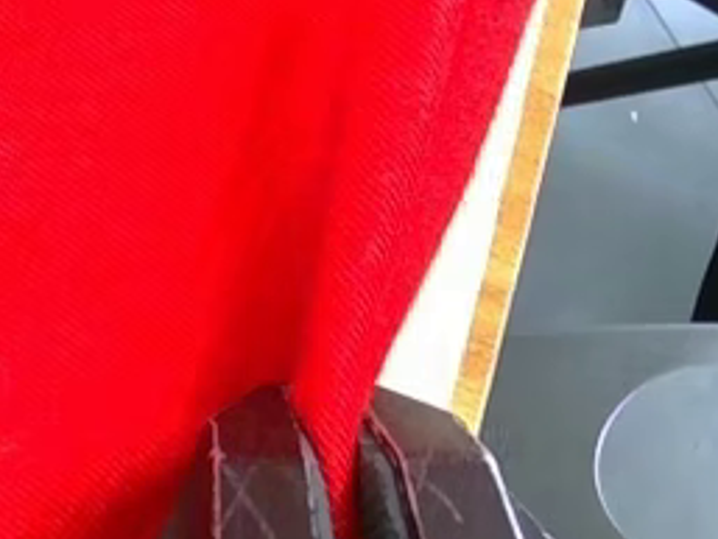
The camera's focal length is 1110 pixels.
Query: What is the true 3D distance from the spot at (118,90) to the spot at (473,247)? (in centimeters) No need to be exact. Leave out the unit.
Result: 5
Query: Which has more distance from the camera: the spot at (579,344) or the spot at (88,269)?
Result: spot at (579,344)
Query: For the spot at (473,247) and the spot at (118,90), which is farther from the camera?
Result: spot at (473,247)
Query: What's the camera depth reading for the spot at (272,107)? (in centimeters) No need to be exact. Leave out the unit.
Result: 10
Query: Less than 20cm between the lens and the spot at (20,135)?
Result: yes
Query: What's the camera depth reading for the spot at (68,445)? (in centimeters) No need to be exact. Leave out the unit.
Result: 9
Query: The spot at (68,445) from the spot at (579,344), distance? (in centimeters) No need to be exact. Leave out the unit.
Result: 24
